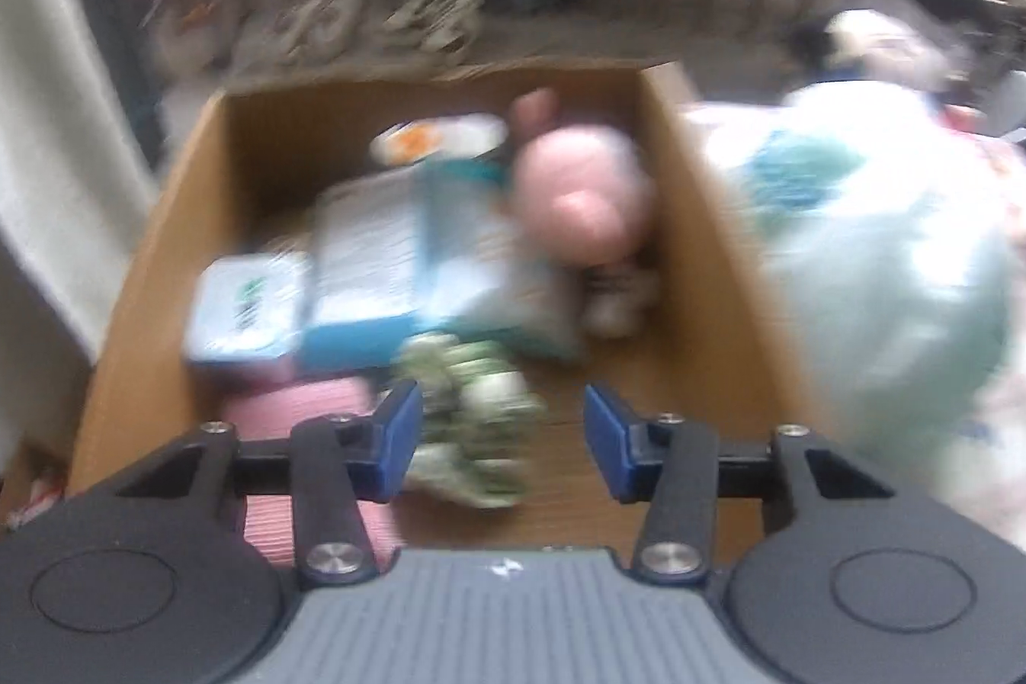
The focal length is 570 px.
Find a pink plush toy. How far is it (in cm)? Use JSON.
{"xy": [581, 191], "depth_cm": 29.2}
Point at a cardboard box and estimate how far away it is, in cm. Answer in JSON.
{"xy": [713, 357], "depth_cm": 24.8}
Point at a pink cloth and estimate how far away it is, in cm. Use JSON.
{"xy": [268, 415], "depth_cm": 25.5}
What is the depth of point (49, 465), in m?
0.567
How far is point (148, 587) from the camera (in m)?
0.049
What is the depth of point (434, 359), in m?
0.262
